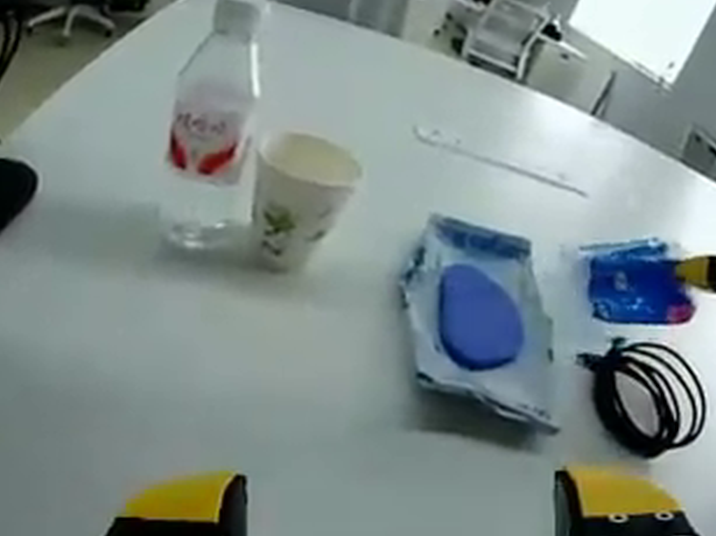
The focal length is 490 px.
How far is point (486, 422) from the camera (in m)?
0.310
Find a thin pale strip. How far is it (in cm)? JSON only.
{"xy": [493, 159], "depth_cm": 69.5}
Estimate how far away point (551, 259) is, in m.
0.526
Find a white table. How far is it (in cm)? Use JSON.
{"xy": [108, 383], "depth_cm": 22.6}
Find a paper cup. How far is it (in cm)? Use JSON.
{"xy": [299, 196], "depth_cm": 30.6}
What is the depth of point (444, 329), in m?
0.353
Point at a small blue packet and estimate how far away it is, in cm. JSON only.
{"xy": [633, 283], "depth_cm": 45.2}
